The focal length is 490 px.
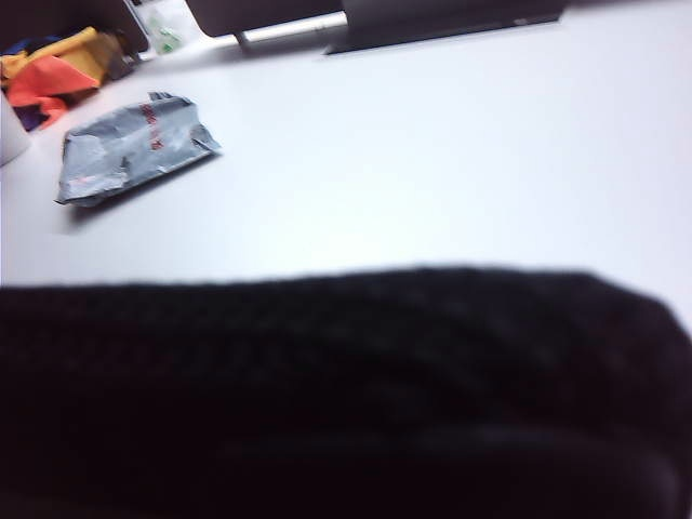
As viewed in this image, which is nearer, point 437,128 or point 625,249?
point 625,249

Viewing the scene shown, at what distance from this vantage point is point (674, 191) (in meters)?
0.346

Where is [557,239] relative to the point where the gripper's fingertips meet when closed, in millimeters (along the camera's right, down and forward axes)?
(154, -50, 254)

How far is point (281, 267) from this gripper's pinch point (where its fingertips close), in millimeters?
346

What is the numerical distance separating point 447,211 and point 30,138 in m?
1.035

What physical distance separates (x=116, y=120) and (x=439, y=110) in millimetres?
469

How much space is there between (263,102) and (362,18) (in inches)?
9.36

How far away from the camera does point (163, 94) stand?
735 millimetres

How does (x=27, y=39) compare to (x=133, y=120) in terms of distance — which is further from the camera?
(x=27, y=39)

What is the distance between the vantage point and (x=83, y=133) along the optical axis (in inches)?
27.69

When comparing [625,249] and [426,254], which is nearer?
[625,249]

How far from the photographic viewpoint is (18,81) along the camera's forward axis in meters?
1.065

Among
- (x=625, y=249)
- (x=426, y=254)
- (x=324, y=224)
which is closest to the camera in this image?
(x=625, y=249)

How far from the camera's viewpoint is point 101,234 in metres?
0.609

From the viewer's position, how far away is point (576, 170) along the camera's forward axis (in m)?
0.398

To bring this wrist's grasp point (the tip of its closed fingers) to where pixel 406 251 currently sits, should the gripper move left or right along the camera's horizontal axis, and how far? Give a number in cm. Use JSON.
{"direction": "right", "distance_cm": 5.2}

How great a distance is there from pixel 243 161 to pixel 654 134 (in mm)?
443

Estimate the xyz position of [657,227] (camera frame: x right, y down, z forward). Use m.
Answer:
(0.203, -0.020, 0.328)

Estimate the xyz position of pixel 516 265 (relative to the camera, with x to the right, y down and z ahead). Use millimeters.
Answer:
(115, 5, 346)

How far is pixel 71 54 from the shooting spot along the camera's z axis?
111.1 centimetres

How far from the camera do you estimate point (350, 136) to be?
0.575 metres

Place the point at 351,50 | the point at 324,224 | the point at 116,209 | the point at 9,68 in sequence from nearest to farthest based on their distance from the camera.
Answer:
the point at 324,224 → the point at 116,209 → the point at 351,50 → the point at 9,68

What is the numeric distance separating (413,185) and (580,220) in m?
0.155

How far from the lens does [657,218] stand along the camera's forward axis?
0.334 meters

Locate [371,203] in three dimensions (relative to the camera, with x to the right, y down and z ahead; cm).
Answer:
(1.8, -5.1, 46.2)

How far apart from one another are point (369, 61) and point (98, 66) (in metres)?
0.770
